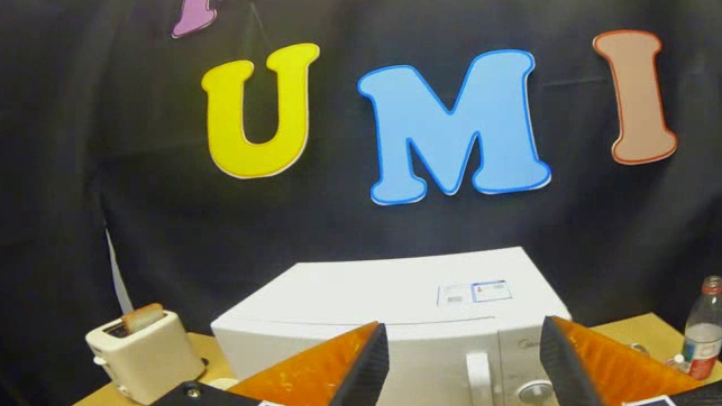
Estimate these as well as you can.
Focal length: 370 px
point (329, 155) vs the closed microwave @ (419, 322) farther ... point (329, 155)
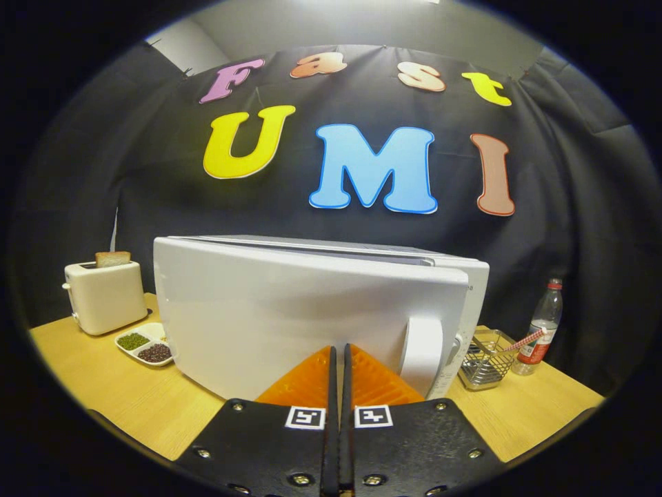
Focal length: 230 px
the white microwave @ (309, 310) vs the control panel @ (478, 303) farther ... the control panel
